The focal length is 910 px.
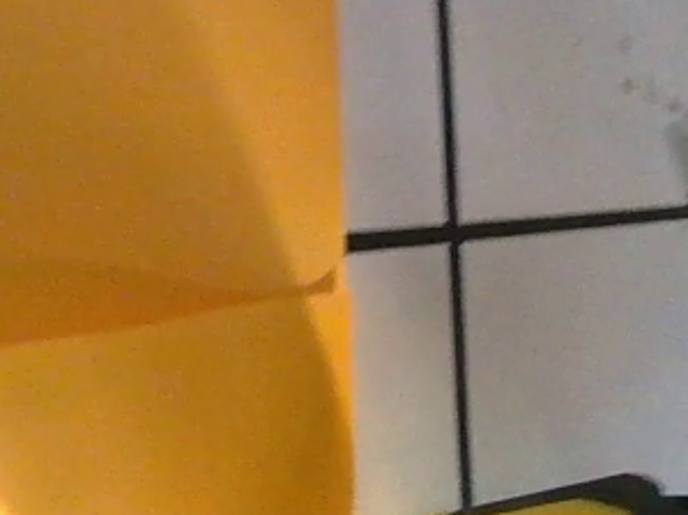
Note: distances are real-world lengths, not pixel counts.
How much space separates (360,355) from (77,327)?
56 millimetres

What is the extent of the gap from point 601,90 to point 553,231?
0.123 feet

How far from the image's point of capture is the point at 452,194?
0.182 meters

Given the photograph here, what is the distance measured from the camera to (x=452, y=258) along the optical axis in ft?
0.598

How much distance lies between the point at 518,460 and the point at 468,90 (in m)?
0.079

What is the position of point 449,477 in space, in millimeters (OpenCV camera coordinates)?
(21, 44, 182)

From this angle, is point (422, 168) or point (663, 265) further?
point (663, 265)

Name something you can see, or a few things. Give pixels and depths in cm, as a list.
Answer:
- paper [8,58]: 12.5 cm

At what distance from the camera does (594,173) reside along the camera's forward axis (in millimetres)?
213

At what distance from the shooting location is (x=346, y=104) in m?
0.164

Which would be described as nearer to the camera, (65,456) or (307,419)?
(65,456)

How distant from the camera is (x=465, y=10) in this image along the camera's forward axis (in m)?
0.184

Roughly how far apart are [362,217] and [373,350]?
2.5cm

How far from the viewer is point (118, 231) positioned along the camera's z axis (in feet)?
0.445

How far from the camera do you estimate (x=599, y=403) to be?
214 mm

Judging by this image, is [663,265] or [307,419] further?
[663,265]

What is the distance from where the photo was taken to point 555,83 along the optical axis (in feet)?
0.666

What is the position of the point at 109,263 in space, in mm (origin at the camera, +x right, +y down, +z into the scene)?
(-35, 1, 135)
